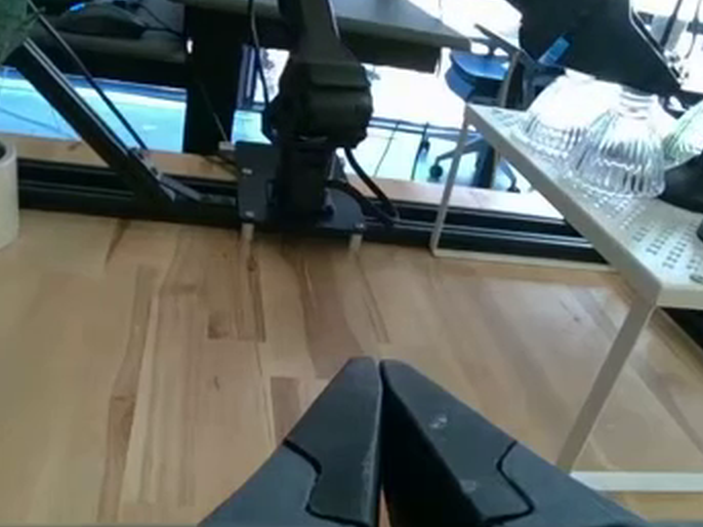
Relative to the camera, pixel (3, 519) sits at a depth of 32.1 centimeters.
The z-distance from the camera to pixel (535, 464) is 7.0 centimeters.
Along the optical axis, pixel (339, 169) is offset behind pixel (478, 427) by 67.8 centimeters.
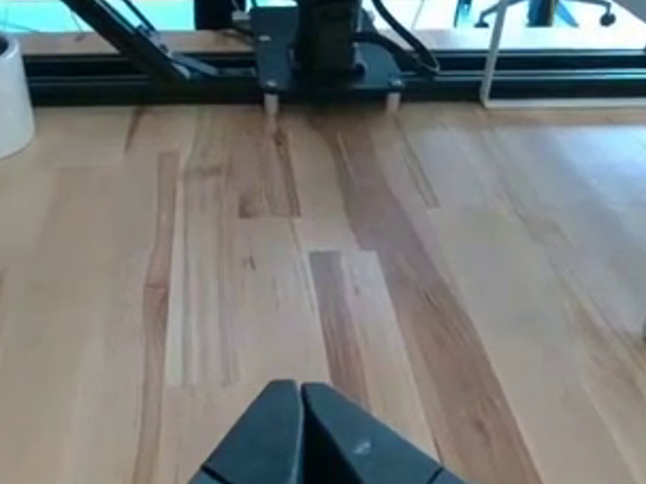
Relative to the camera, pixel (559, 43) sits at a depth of 71.0 centimeters.
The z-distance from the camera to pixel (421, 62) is 65.6 centimeters.
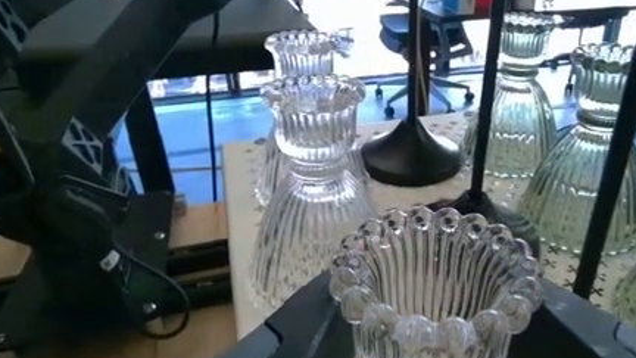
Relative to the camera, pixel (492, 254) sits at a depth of 9.0 centimeters.
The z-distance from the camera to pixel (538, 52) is 27.8 centimeters.
